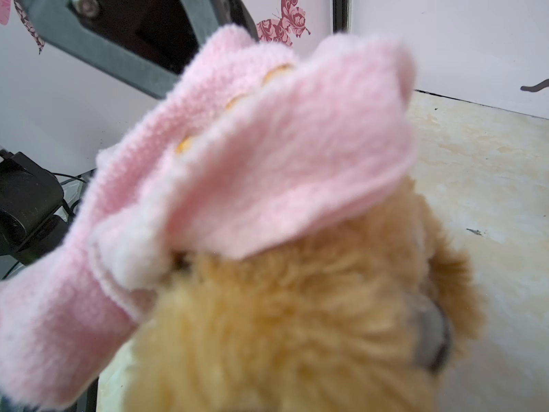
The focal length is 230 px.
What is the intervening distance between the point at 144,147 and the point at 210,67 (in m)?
0.027

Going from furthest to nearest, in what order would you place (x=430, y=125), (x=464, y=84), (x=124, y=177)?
(x=464, y=84)
(x=430, y=125)
(x=124, y=177)

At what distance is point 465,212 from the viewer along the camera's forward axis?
0.931ft

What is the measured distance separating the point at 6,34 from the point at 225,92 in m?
0.643

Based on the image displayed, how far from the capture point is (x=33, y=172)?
10.70 inches

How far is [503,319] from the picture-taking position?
20.3 cm

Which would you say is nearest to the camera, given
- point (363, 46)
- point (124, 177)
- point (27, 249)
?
point (363, 46)

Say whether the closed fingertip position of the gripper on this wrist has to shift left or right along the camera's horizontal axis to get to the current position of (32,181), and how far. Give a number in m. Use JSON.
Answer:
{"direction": "left", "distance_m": 0.282}

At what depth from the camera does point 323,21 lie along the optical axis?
2.169ft

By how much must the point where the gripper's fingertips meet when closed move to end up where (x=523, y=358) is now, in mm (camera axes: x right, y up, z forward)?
(192, -63, 87)

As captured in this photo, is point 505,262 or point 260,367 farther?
point 505,262

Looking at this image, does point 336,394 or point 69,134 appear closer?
point 336,394

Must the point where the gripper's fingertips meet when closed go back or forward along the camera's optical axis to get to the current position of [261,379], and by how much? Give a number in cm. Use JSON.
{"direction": "back", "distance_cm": 5.1}

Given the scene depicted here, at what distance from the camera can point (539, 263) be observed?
0.748 feet

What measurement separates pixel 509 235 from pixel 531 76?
35.3cm

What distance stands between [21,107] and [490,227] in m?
0.816

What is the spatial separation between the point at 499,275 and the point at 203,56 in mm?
305

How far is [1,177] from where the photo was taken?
0.247 metres

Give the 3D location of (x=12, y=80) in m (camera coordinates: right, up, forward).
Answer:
(-0.511, 0.229, 0.435)

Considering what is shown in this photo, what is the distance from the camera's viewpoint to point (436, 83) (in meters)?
0.536

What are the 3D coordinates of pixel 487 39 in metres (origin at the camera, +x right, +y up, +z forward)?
(0.409, 0.299, 0.432)

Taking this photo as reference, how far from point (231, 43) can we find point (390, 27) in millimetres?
708

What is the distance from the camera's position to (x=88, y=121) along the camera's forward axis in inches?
20.64

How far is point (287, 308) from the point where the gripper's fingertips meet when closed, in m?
0.053

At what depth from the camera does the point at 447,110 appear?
0.457 metres

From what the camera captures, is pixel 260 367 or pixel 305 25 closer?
pixel 260 367

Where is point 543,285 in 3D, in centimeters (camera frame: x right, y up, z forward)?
(24.4, -6.7, 21.4)
